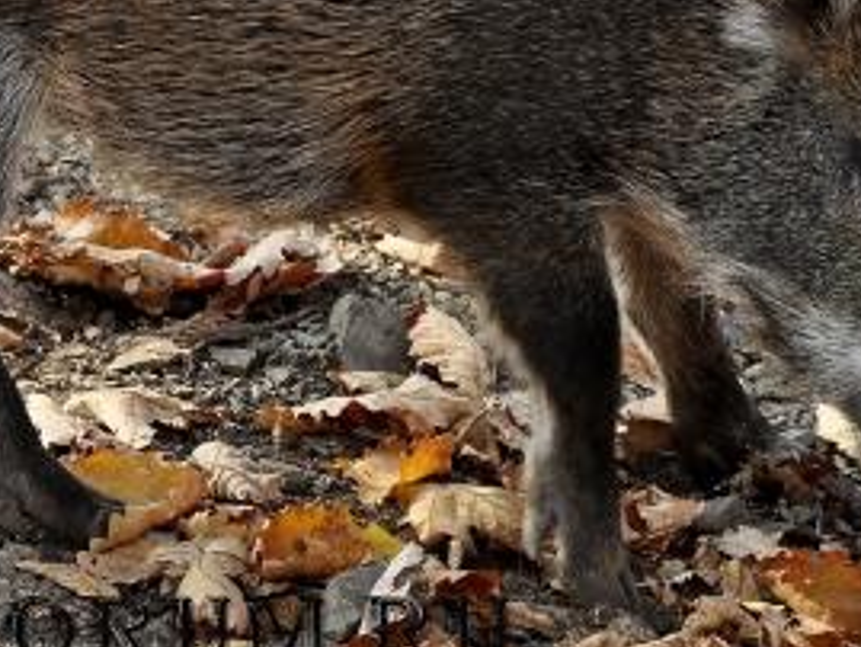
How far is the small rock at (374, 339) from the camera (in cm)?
480.1
